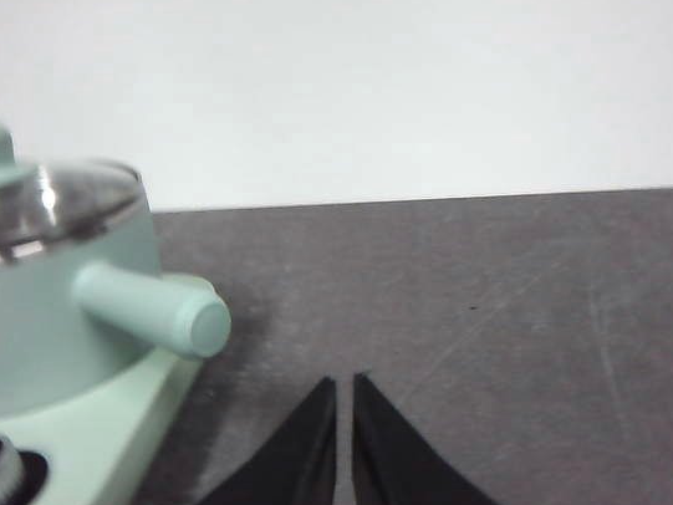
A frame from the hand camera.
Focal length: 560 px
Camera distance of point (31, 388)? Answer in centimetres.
approx. 28.9 centimetres
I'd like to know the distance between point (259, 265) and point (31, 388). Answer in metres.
approx. 0.305 metres
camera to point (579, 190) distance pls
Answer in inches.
approx. 28.2 inches
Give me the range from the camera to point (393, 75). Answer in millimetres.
approx. 680 millimetres
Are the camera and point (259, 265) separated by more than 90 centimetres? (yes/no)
no
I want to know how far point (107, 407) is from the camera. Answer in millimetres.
approx. 292 millimetres
